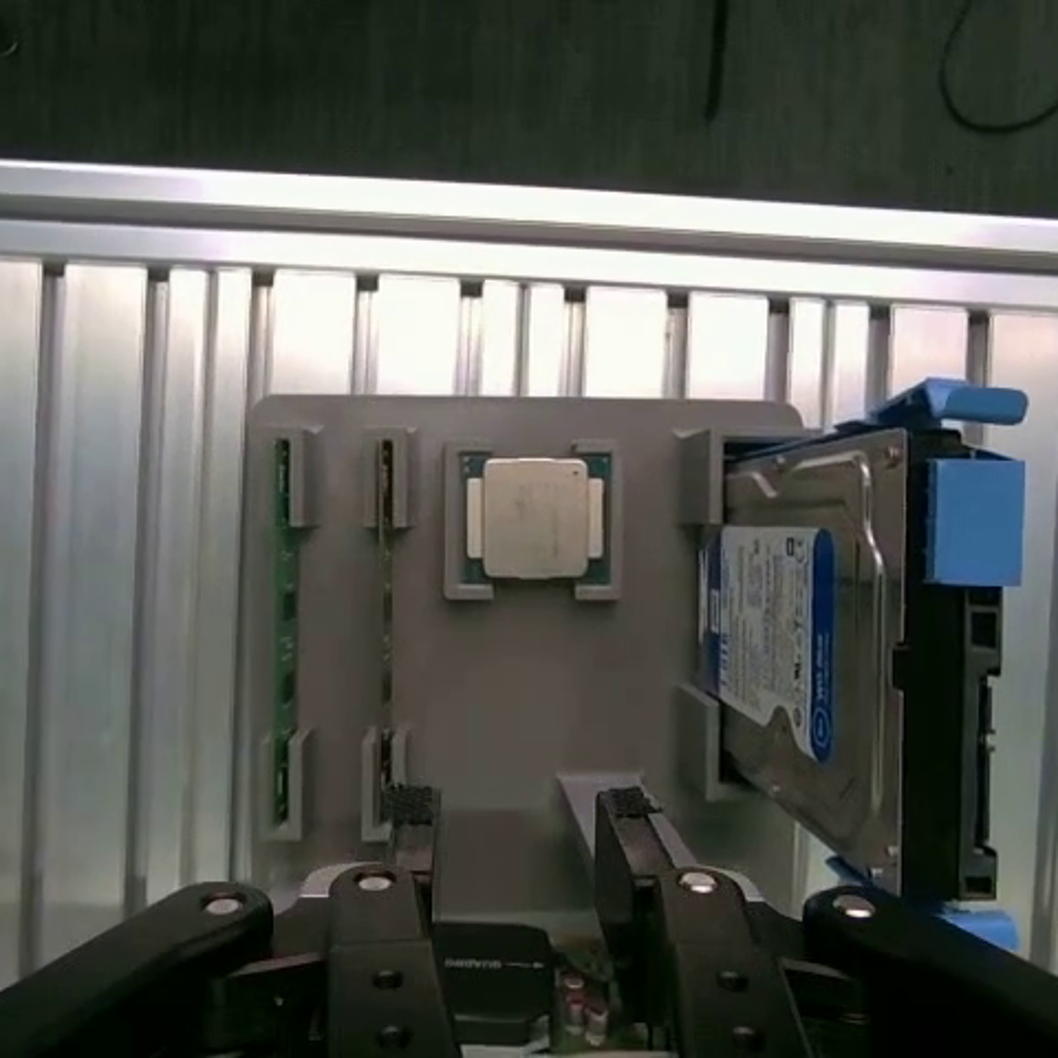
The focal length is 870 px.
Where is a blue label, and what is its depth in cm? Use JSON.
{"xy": [781, 642], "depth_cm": 24.5}
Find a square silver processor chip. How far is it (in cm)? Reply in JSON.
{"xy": [534, 523], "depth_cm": 31.3}
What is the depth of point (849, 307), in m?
0.338
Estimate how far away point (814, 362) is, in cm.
33.8
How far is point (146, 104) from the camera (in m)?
1.154
